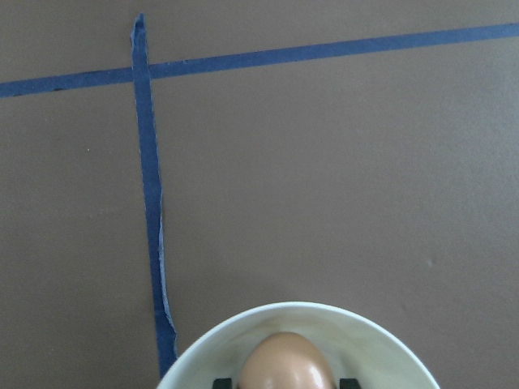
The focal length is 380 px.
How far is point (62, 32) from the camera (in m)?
0.229
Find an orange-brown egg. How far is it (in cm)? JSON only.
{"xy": [285, 363], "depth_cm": 15.4}
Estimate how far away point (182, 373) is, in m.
0.150
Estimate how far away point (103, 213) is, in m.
0.201
